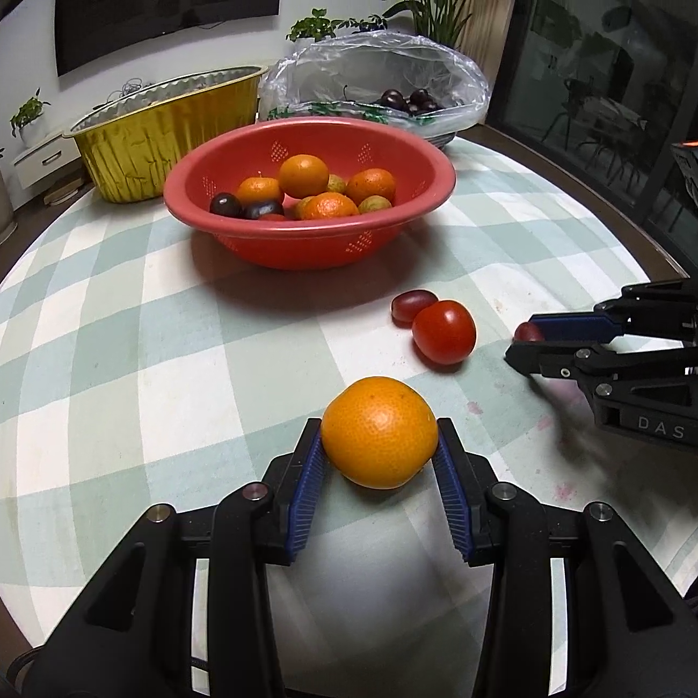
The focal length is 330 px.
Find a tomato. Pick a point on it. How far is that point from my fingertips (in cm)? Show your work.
Where the fingertips would meet: at (377, 430), depth: about 13.1 cm
Tomato: at (443, 328), depth: about 15.5 cm
Ahead = object depth - fingertip depth = 15.5 - 13.1 = 2.4 cm
Right of the fingertips: about 3.1 cm
Down from the fingertips: about -4.2 cm
Total distance = sqrt(ahead^2 + right^2 + down^2) = sqrt(2.4^2 + 3.1^2 + (-4.2)^2) = 5.7 cm
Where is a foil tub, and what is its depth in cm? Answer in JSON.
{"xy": [133, 139], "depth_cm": 18.5}
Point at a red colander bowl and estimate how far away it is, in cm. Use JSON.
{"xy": [350, 146], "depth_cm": 25.4}
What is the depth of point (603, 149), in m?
1.74
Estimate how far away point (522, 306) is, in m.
0.20
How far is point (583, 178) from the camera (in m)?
1.73
